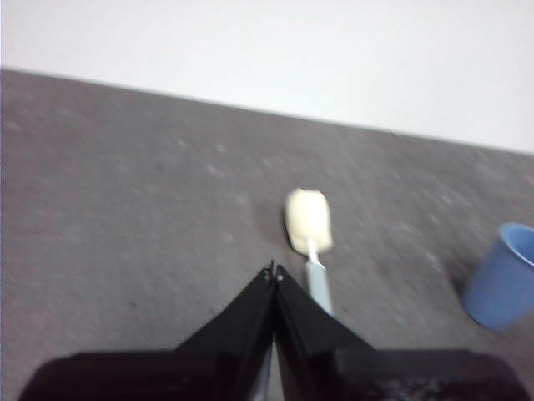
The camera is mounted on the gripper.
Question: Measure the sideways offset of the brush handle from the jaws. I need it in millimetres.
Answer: 47 right

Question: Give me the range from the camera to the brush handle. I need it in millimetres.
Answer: 421

